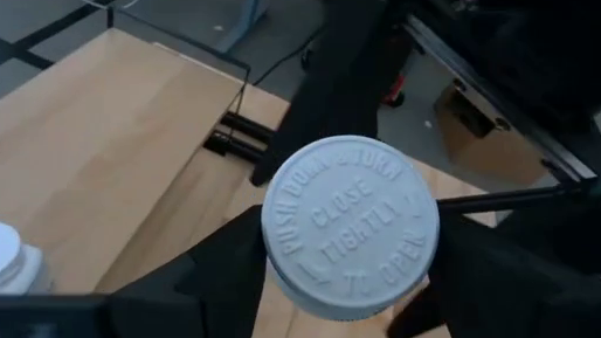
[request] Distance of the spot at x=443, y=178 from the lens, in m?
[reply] 0.773
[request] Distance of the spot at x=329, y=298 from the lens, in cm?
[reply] 8.7
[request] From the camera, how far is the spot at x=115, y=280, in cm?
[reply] 45.8
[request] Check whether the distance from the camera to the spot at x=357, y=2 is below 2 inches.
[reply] no
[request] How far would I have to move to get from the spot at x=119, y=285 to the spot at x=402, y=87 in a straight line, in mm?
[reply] 2500
